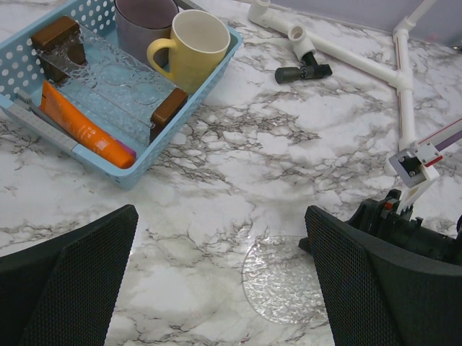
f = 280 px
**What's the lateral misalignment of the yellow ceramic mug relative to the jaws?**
43mm to the left.

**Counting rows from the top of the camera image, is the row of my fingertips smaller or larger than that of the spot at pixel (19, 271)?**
Smaller.

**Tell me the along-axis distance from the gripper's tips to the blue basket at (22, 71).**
251mm.

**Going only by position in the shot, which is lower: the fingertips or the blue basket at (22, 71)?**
The fingertips.

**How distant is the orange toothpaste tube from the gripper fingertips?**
302mm.

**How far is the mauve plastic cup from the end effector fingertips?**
359mm.

